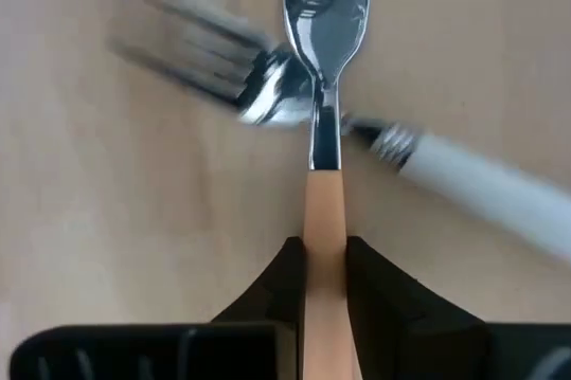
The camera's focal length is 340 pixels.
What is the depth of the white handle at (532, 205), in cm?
8.6
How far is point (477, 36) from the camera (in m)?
0.080
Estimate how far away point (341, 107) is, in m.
0.086
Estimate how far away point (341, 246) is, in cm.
9.3
